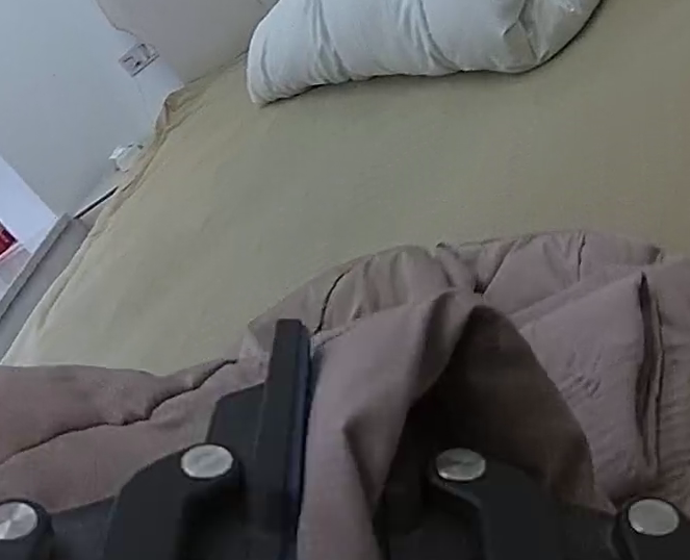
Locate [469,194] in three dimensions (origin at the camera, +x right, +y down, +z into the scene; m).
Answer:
(0.122, -0.082, 0.611)

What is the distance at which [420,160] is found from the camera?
0.720 meters

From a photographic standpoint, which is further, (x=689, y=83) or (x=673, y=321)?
(x=689, y=83)

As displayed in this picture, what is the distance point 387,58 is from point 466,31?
0.630ft

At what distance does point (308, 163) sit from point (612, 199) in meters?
0.555

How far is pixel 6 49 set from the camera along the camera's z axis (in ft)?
6.909

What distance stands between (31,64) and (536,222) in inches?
90.27

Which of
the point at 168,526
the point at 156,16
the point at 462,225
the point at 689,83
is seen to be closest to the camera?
the point at 168,526

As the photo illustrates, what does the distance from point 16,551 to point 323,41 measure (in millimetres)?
994

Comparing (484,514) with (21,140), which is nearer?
(484,514)

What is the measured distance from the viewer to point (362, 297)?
0.443 meters

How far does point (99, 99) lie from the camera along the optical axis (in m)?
2.267

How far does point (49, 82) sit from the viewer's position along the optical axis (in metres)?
2.228

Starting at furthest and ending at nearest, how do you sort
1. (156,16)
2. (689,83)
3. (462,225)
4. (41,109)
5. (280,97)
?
(41,109), (156,16), (280,97), (462,225), (689,83)

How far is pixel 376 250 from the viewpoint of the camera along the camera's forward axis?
25.67 inches

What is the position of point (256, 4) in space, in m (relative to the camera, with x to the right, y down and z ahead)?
(-0.272, -0.838, 1.816)

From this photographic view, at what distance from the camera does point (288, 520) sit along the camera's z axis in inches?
3.39

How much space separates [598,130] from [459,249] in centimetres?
19.1

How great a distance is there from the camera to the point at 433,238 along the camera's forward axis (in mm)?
599

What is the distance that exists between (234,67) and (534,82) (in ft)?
4.519

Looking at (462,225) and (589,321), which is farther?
(462,225)

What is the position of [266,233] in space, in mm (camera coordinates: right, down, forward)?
(-105, -61, 855)

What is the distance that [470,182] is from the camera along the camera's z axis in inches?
24.43
